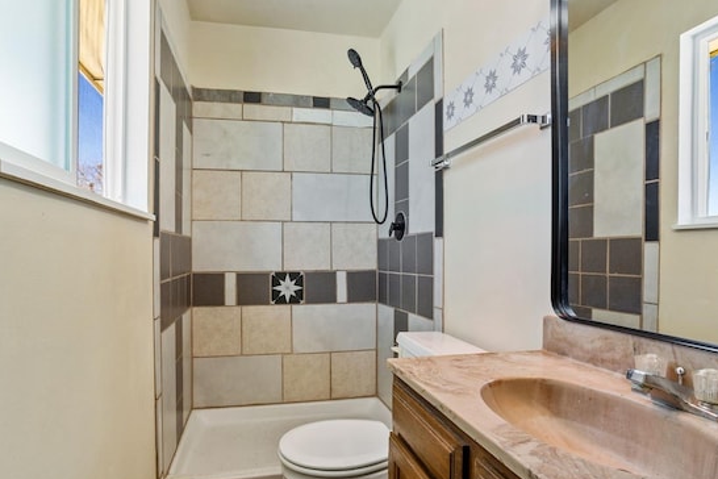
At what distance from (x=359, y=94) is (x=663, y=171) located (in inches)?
81.6

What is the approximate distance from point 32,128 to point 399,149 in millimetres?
1713

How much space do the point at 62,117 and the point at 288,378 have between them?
1.93m

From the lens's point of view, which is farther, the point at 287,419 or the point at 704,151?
the point at 287,419

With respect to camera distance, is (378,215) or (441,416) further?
(378,215)

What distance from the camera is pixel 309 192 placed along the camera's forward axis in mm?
2495

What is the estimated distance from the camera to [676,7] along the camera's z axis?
32.2 inches

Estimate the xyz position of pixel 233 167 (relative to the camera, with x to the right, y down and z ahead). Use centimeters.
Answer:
(-78, -44, 238)

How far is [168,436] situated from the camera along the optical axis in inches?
66.7

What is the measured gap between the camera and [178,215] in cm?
195

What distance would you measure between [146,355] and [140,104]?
3.01 feet

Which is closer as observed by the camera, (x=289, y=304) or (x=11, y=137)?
(x=11, y=137)

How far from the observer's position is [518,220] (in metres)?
1.25

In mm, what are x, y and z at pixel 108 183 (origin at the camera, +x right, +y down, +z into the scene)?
(-865, -192, 1301)

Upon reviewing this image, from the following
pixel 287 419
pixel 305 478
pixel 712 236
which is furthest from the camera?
pixel 287 419

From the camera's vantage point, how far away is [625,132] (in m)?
0.90

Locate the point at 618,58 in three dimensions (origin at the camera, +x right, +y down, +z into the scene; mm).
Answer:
(585, -408, 930)

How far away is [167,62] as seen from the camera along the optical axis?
1.73m

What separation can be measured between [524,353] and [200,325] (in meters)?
1.89

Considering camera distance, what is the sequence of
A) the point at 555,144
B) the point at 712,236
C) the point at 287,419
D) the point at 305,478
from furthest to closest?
the point at 287,419 > the point at 305,478 > the point at 555,144 > the point at 712,236

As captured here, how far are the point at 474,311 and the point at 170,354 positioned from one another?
53.5 inches

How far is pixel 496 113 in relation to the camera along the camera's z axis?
137 cm

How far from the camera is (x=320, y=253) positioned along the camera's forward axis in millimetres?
2509
